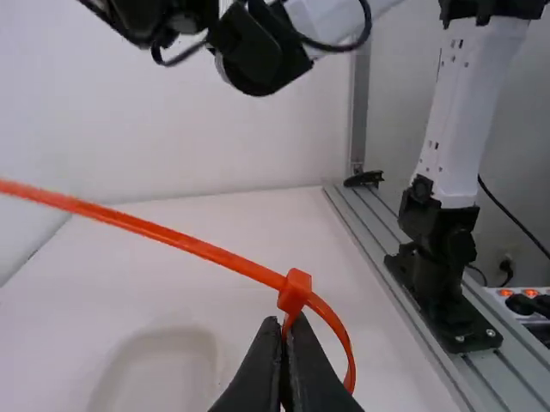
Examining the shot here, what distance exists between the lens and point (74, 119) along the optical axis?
828 millimetres

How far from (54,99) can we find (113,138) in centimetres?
15.4

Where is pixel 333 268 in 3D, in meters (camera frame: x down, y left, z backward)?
(0.107, -0.092, -0.609)

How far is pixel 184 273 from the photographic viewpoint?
610 millimetres

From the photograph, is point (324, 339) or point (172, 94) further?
point (172, 94)

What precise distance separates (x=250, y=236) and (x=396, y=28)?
0.608 m

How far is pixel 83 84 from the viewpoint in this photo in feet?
2.620

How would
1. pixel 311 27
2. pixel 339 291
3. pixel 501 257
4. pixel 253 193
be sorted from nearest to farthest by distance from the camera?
pixel 311 27 < pixel 339 291 < pixel 253 193 < pixel 501 257

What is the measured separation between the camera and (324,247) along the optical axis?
67.3cm

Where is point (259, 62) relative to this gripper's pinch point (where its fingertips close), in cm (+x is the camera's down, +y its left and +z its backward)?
(-14.7, 1.8, -16.0)

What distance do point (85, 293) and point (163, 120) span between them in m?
0.474

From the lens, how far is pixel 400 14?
0.784m

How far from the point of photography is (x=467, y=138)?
357mm

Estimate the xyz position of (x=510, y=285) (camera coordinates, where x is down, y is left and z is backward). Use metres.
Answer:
(0.278, -0.833, -1.211)

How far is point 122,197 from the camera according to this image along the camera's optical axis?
3.060 feet

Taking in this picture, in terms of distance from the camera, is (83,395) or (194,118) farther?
(194,118)

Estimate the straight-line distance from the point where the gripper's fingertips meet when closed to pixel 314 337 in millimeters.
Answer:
20

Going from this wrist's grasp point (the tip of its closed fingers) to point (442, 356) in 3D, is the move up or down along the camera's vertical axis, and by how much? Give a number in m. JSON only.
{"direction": "down", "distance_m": 0.140}

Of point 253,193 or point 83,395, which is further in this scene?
point 253,193

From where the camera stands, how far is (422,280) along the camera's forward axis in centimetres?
44.6

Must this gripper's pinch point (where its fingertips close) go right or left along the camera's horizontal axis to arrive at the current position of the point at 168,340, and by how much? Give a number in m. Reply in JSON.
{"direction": "left", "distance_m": 0.151}

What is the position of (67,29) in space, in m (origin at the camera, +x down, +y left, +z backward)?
(-0.406, 0.485, -0.749)

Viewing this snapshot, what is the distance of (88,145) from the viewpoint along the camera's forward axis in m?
0.860

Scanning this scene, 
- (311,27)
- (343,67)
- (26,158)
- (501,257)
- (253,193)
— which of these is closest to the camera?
(311,27)

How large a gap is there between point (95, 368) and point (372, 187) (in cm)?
69.2

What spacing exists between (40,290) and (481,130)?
714 mm
